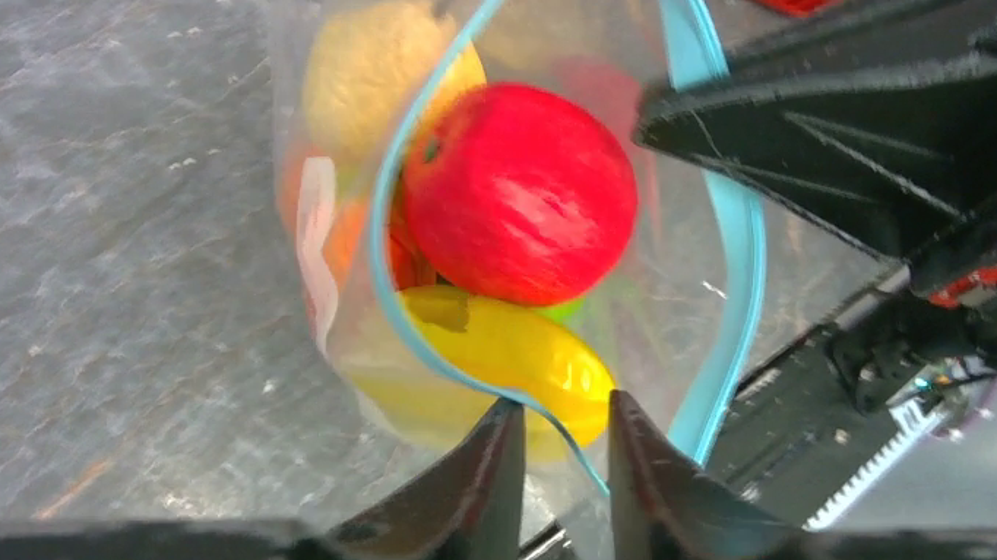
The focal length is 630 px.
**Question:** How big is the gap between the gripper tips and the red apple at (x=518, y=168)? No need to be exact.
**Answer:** around 6 cm

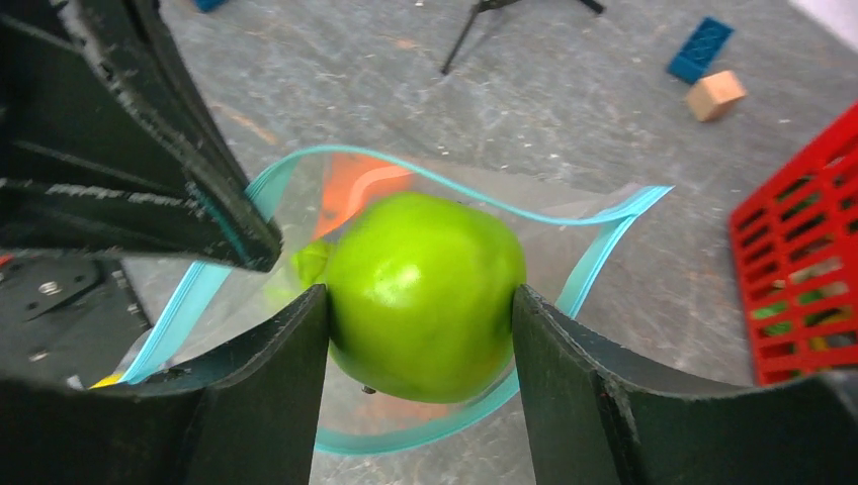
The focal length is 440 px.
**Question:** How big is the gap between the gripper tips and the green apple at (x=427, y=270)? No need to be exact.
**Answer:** around 2 cm

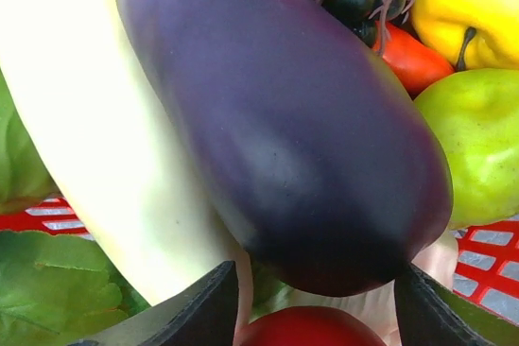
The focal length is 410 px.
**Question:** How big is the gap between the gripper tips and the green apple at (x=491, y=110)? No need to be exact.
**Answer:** around 10 cm

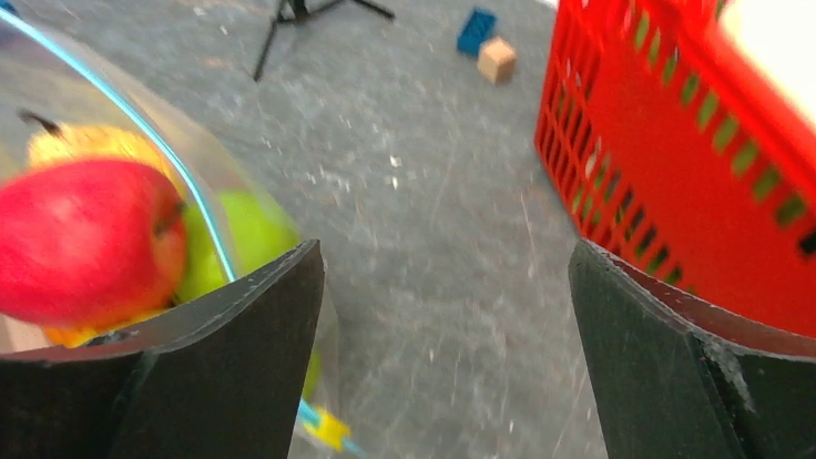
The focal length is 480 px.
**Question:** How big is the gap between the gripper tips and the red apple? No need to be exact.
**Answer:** around 14 cm

